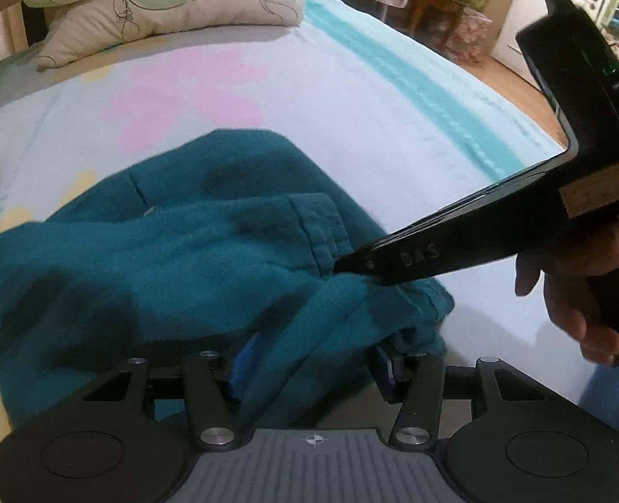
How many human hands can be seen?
One hand can be seen.

How far is the teal pants @ [174, 255] from where the picture was taken, in mm? Number only.
173

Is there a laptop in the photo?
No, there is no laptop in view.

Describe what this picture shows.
A teal garment lies bunched up on a bed with a flower-patterned cover, with a black gripper at the bottom edge and a hand holding another black device that reaches in from the right.

